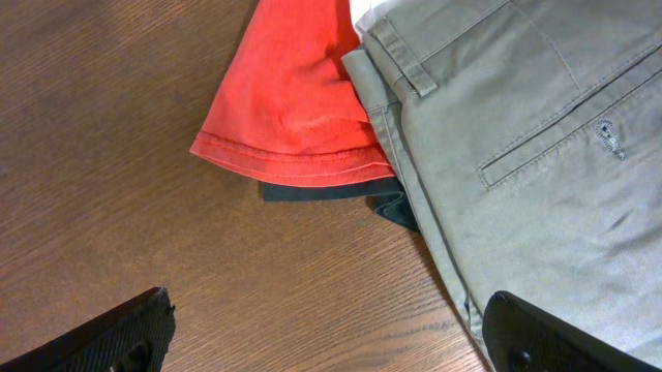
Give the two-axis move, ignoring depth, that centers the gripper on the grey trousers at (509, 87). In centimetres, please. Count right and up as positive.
[+10.0, +4.4]
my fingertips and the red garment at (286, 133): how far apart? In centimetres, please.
14.3
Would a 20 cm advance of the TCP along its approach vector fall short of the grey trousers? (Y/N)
N
